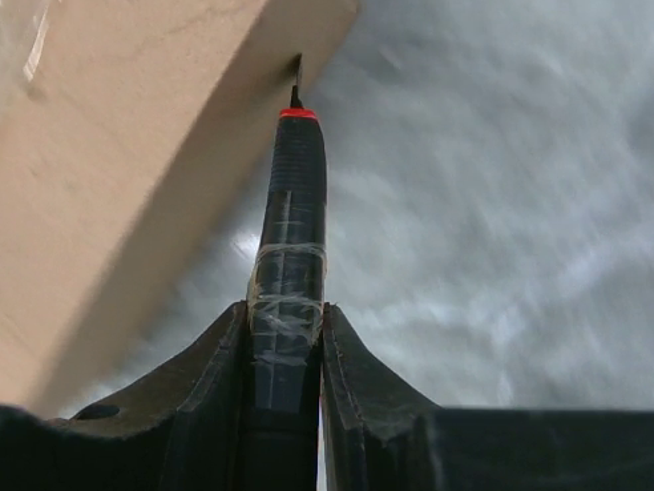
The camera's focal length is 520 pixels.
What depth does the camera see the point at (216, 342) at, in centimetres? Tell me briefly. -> The point at (216, 342) is at a depth of 11.1 cm.
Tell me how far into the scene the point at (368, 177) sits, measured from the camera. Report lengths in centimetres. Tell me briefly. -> The range from the camera to the point at (368, 177) is 25.2 cm.
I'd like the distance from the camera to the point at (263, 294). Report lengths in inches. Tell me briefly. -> The distance between the lens and the point at (263, 294) is 4.7 in.
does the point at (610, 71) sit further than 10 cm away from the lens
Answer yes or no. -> Yes
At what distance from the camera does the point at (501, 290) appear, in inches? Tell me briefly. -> The estimated depth of the point at (501, 290) from the camera is 10.0 in.
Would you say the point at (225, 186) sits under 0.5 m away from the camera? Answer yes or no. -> Yes
